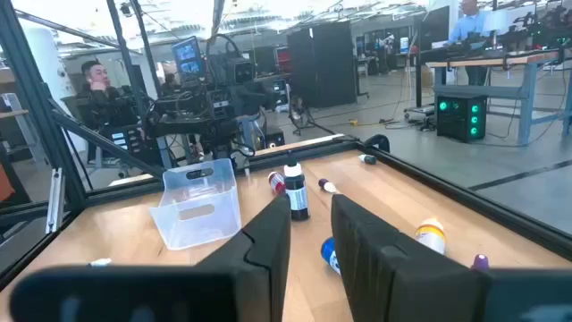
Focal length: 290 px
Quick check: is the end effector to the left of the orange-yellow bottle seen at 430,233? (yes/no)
yes
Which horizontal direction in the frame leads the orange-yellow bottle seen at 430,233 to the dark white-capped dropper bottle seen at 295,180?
left
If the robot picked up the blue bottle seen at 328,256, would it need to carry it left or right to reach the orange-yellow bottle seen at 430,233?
right
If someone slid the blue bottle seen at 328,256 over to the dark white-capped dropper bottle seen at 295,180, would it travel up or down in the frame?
up
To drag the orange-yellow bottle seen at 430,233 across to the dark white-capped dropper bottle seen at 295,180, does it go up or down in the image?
up
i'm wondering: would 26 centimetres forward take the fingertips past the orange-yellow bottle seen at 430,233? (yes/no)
yes
